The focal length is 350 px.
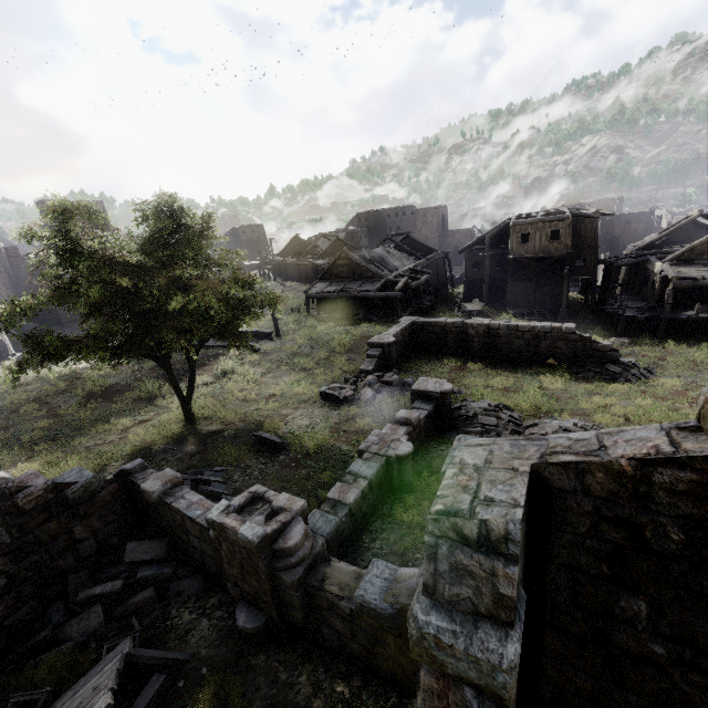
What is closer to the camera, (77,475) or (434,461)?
(77,475)

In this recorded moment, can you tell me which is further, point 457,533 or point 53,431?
point 53,431

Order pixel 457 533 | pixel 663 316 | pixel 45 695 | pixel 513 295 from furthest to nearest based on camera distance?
1. pixel 513 295
2. pixel 663 316
3. pixel 45 695
4. pixel 457 533

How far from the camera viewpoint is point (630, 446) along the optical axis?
10.2 feet

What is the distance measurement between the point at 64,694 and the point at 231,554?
3.43m

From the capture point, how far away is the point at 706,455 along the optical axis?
2668 mm

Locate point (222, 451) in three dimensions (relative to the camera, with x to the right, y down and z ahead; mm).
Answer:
(-4976, 3716, 13438)

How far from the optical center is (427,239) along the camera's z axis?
64.9m

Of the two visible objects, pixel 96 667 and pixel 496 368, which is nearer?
pixel 96 667

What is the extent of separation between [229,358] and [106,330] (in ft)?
38.6

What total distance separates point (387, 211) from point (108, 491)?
76670 mm

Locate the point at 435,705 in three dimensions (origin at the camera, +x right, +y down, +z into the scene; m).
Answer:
(0.70, 3.01, 3.03)

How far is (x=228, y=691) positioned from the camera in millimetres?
6066

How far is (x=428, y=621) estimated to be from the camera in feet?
9.52

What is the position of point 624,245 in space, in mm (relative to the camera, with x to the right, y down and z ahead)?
(44363, -17872, 58062)

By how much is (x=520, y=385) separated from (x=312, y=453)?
12115 mm

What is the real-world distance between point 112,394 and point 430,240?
57.6 m

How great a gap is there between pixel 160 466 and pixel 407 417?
9199mm

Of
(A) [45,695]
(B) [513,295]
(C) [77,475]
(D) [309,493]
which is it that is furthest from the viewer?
(B) [513,295]

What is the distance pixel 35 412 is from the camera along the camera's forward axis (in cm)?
1784

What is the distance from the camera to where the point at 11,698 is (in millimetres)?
6098

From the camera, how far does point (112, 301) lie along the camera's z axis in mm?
12008

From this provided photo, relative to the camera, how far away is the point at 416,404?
14805 mm
